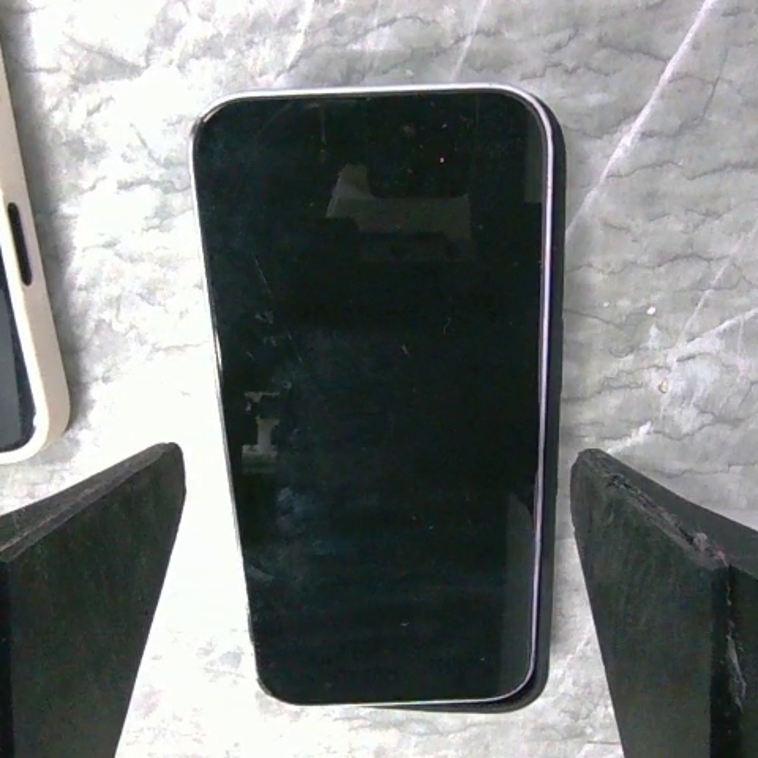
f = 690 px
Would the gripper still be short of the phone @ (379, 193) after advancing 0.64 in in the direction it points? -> Yep.
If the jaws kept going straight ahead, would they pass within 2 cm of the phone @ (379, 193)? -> Nope.
